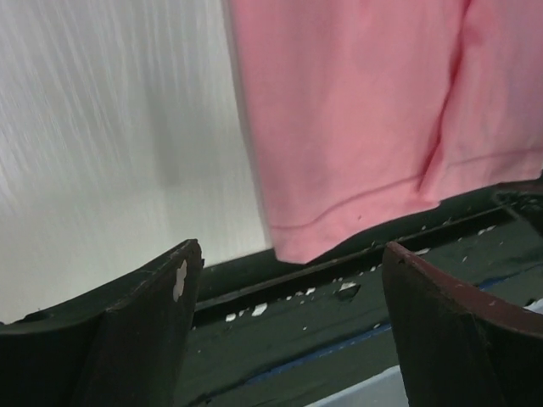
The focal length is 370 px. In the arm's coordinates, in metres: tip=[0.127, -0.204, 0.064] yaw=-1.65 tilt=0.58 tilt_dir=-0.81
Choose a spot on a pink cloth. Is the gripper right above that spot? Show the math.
Pink cloth: pixel (400, 88)
Spot straight below the gripper: (248, 200)
Error right in the image ≈ 0.085 m
Error up in the image ≈ 0.053 m
Image right, in the arm's axes = (cos(yaw), sin(yaw)) = (cos(-1.65), sin(-1.65)) = (-0.079, -0.997)
Image up, in the arm's axes = (-sin(yaw), cos(yaw)) = (0.997, -0.079)
Move = error right × image right + error up × image up = 0.085 × (-0.079, -0.997) + 0.053 × (0.997, -0.079) = (0.046, -0.089) m
Goal = tip + move = (0.127, -0.204) + (0.046, -0.089) = (0.173, -0.293) m
Distance to move = √(0.046² + (-0.089)²) = 0.100 m
Lined up (within 0.02 m)? 0.100 ≥ 0.02, so no
